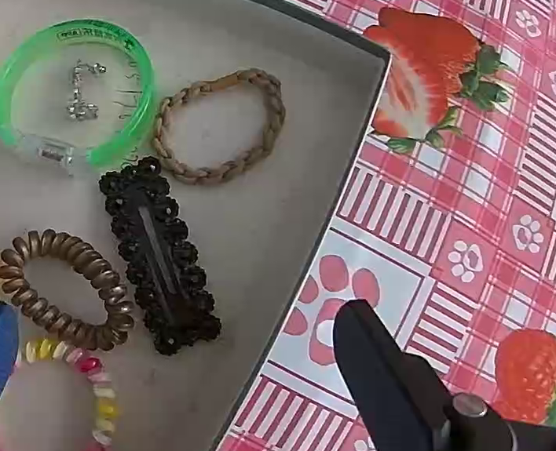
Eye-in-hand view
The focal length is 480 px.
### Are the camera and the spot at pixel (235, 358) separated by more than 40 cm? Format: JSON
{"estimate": false}

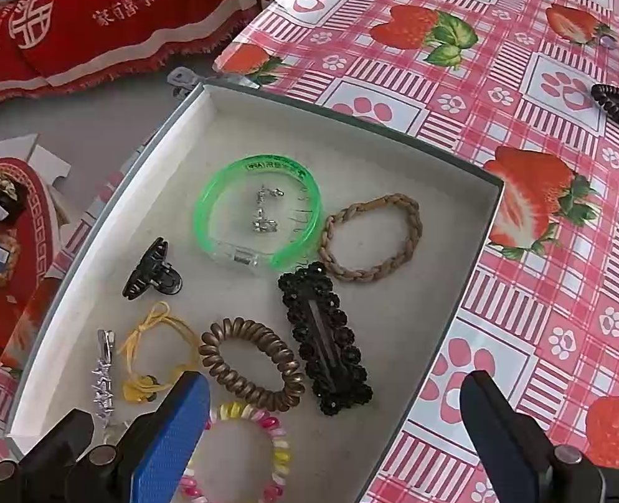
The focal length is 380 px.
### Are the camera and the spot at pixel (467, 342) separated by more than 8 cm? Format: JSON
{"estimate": true}

